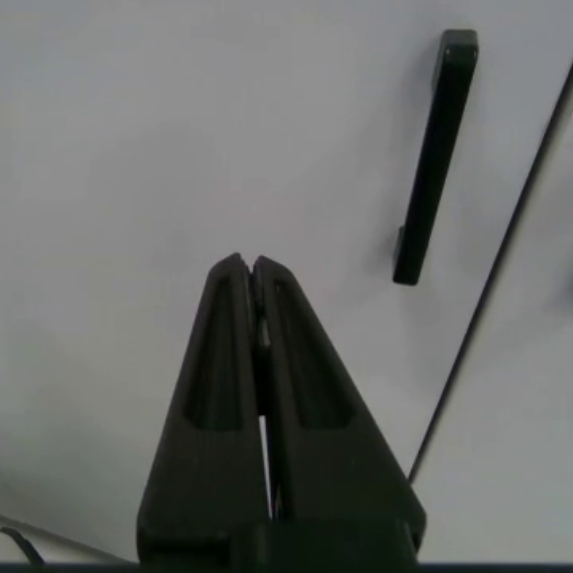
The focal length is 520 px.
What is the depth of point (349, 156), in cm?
20.3
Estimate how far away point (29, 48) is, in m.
0.22
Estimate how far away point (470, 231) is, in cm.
20.8
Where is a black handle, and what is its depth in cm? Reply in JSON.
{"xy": [459, 42], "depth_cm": 15.7}
